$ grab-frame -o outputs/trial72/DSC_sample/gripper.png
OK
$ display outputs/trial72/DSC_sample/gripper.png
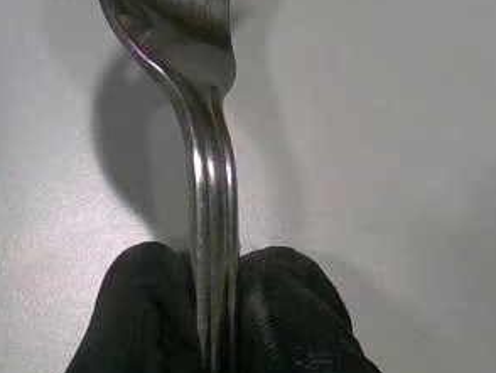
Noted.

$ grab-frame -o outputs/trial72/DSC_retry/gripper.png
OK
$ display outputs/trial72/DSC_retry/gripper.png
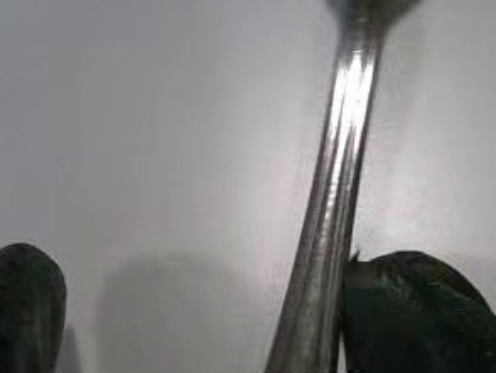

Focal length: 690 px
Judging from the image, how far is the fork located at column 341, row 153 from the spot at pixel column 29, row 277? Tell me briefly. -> Straight line: 5.2cm.
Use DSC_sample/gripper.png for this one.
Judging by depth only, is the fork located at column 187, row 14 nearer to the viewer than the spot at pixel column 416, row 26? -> Yes.
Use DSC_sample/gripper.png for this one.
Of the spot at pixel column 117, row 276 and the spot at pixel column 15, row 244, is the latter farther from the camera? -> Yes.
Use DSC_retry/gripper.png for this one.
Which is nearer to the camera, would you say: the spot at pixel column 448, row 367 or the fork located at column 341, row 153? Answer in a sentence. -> The spot at pixel column 448, row 367 is closest.
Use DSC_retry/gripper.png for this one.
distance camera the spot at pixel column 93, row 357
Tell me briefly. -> 10.4cm, roughly.
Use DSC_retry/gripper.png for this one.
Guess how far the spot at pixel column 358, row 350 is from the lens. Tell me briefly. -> Depth: 9.4cm.
